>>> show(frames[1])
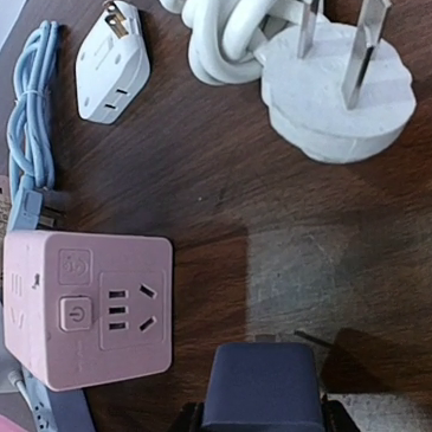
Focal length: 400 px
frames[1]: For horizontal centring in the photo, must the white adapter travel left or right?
Right.
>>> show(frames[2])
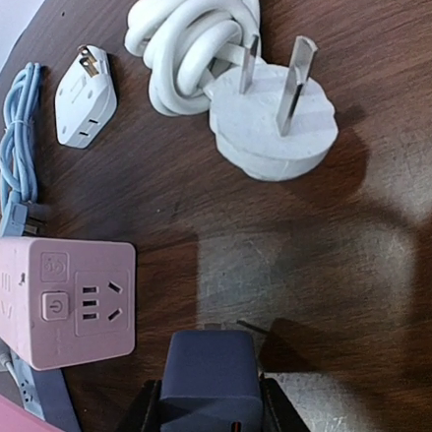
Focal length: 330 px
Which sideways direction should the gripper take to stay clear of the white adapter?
Right.
